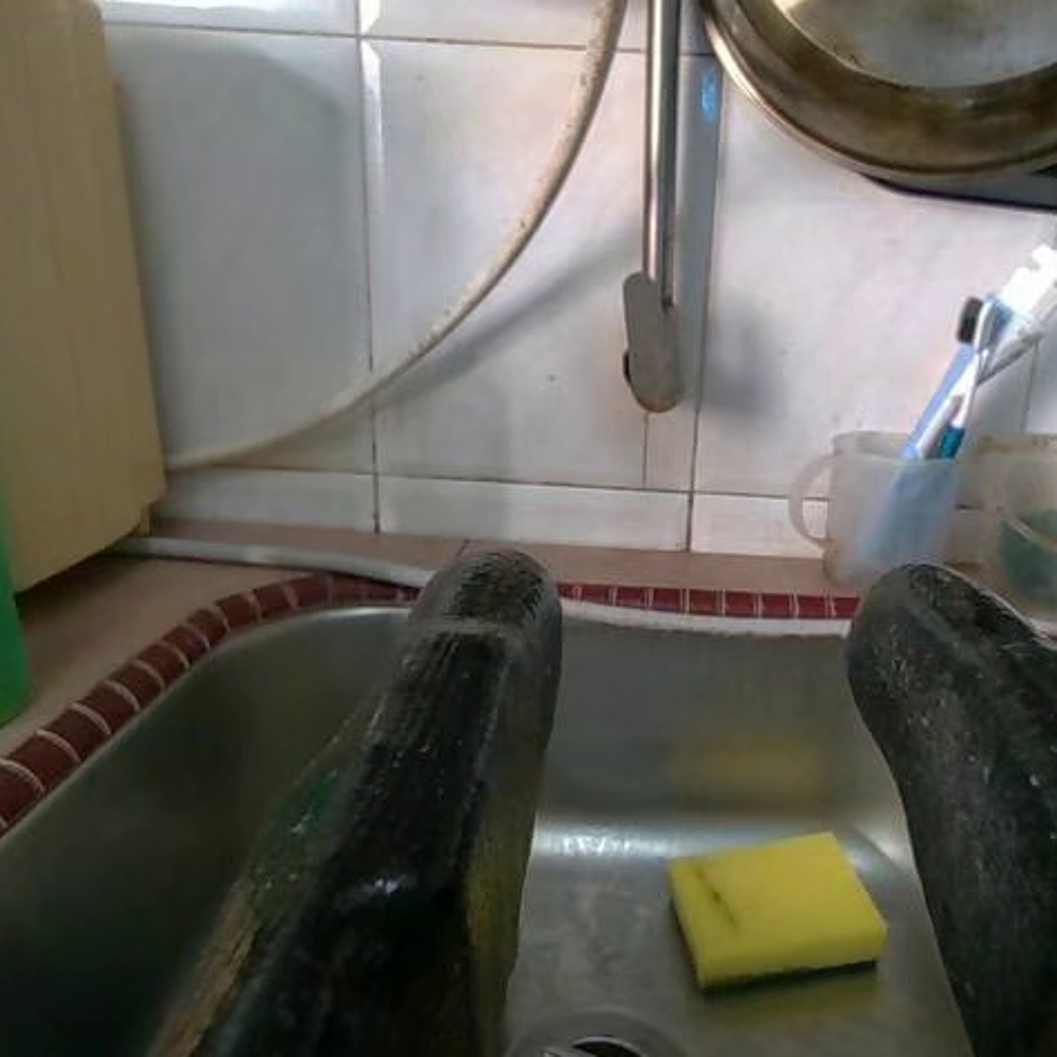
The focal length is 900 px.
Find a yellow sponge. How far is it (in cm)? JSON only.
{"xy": [777, 908], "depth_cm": 44.3}
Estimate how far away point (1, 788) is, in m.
0.295
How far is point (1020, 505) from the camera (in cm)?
43.7
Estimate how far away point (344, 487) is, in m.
0.540
